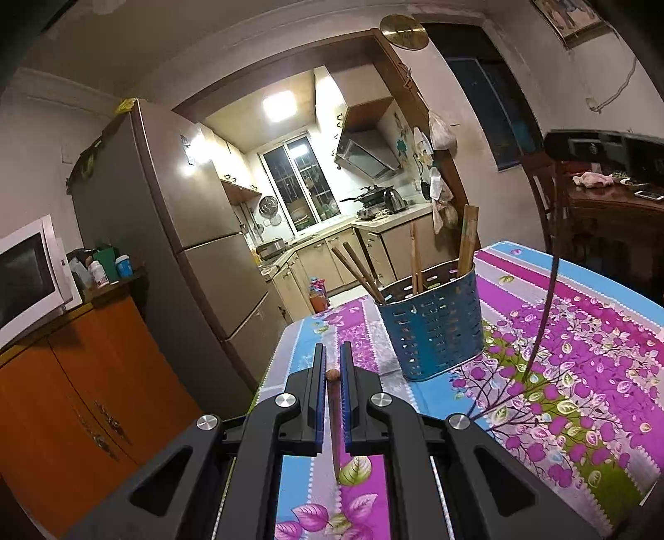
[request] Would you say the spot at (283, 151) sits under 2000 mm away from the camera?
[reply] no
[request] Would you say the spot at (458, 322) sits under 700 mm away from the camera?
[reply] yes
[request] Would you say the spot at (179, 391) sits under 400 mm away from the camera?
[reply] no
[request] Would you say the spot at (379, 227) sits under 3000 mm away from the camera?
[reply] yes
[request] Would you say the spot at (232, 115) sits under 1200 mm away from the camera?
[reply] no
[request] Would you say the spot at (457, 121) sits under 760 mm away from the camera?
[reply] no
